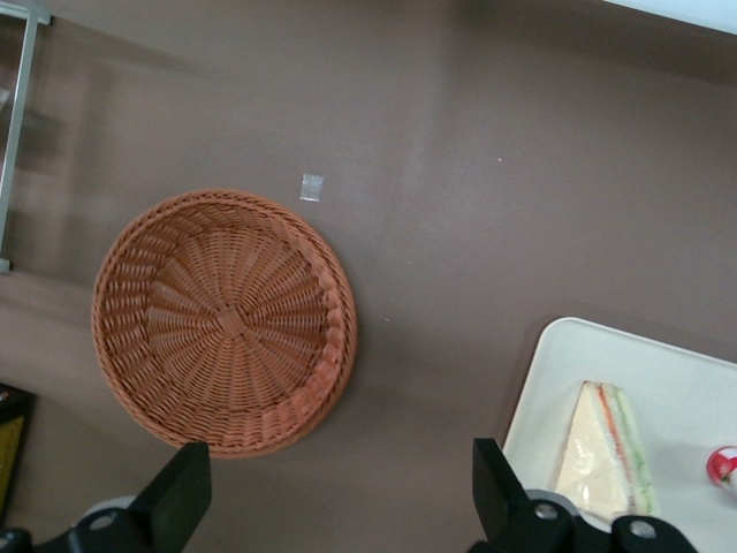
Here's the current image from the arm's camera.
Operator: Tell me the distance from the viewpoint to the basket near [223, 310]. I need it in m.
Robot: It's 0.527 m away.
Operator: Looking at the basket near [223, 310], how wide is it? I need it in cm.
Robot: That'd be about 29.0 cm.
